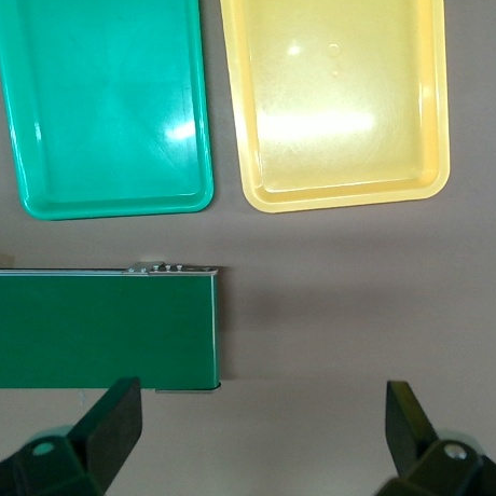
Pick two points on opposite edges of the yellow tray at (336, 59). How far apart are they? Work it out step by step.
Real size ~ 26.5 cm
Edge pixels: (232, 96), (445, 88)
Apparent size = sqrt((445 - 232)**2 + (96 - 88)**2) = 213 px
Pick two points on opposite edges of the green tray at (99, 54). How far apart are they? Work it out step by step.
Real size ~ 25.0 cm
Edge pixels: (5, 102), (203, 86)
Apparent size = sqrt((203 - 5)**2 + (102 - 86)**2) = 199 px
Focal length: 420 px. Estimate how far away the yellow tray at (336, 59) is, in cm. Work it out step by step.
Distance from the camera = focal length * real size / apparent size = 420 * 26.5 / 213 = 52.3 cm
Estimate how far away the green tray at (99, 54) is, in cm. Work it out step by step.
Distance from the camera = focal length * real size / apparent size = 420 * 25.0 / 199 = 52.8 cm
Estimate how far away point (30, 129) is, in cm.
54.0
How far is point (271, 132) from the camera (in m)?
0.55
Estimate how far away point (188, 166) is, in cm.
55.4
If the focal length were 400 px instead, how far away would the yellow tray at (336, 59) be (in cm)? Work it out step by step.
Distance from the camera = focal length * real size / apparent size = 400 * 26.5 / 213 = 49.8 cm
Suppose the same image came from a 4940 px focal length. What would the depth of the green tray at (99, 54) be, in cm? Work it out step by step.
Distance from the camera = focal length * real size / apparent size = 4940 * 25.0 / 199 = 620.6 cm
